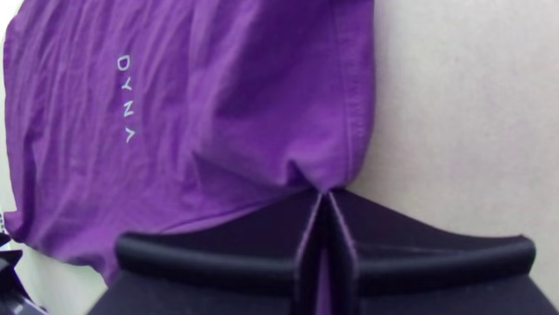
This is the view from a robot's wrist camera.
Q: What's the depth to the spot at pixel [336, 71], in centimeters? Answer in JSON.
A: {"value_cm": 11.0}
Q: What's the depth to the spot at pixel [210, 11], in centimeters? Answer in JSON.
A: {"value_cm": 11.7}
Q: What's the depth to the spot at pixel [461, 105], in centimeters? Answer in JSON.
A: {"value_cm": 10.3}
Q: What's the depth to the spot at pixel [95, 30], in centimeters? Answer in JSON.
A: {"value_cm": 18.9}
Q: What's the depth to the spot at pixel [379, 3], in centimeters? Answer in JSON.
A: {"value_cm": 11.3}
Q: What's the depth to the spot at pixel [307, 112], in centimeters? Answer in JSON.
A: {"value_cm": 11.4}
